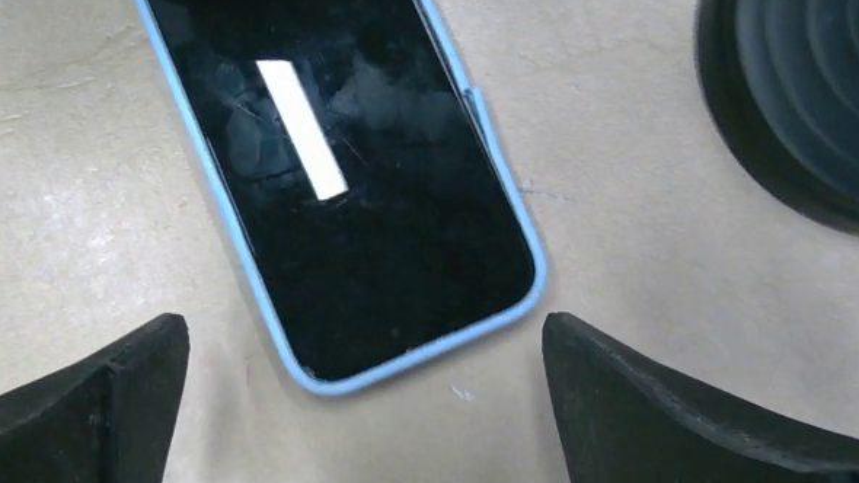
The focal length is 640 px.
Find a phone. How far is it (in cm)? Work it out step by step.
Position in the image: (331, 104)
Endpoints: (203, 163), (459, 61)
Apparent size = sqrt((459 - 203)^2 + (163 - 61)^2) = 276 px
Physical size ≈ 7.9 cm
Depth = focal length * physical size / apparent size = 640 * 7.9 / 276 = 18.3 cm
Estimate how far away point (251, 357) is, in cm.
17.9
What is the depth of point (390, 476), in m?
0.18
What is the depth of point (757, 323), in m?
0.18
